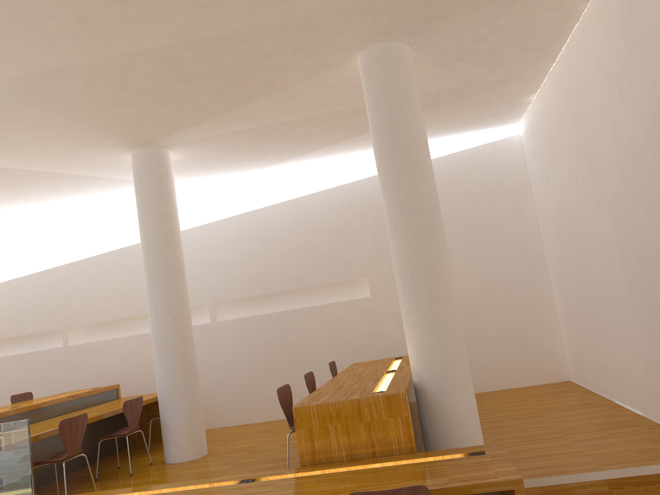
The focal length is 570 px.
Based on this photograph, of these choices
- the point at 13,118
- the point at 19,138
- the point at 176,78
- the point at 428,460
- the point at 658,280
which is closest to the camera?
the point at 428,460

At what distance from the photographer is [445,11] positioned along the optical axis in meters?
4.04

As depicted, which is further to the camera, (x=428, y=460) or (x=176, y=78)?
(x=176, y=78)

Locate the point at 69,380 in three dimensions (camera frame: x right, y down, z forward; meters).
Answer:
(-3.64, 1.86, 7.98)

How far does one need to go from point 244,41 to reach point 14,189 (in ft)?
14.4

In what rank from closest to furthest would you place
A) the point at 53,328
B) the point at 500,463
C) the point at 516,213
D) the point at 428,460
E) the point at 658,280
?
the point at 500,463 < the point at 428,460 < the point at 658,280 < the point at 516,213 < the point at 53,328

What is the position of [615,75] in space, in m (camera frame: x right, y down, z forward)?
(1.98, -1.19, 3.95)

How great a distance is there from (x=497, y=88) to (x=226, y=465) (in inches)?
176

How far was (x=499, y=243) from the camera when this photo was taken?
7208 mm

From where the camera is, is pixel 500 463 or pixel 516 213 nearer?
pixel 500 463

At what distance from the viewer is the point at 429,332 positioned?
409 centimetres

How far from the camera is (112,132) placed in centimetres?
559

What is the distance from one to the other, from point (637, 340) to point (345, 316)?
12.2ft

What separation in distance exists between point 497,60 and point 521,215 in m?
2.66

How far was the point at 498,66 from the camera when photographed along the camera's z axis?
17.1ft

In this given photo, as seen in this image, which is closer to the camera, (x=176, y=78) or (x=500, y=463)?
(x=500, y=463)

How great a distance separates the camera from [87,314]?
26.4 feet

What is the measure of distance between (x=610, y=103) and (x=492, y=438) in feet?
8.95

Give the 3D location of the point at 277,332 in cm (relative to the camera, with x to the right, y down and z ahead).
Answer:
(-69, 112, 756)

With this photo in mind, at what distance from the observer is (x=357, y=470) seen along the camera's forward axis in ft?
11.1

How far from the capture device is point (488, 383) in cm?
705

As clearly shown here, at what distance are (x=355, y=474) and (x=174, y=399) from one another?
2959mm

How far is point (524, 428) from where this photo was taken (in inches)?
189
